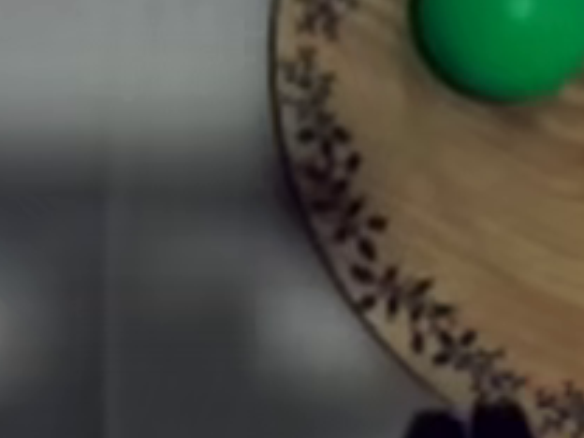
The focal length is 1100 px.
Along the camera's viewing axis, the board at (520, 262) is 39 cm out.
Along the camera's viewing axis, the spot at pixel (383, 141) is 38 cm out.
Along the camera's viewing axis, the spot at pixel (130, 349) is 36 cm out.
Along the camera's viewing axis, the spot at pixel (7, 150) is 36 cm out.
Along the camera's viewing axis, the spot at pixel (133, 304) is 37 cm out.
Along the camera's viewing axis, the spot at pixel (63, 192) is 37 cm out.
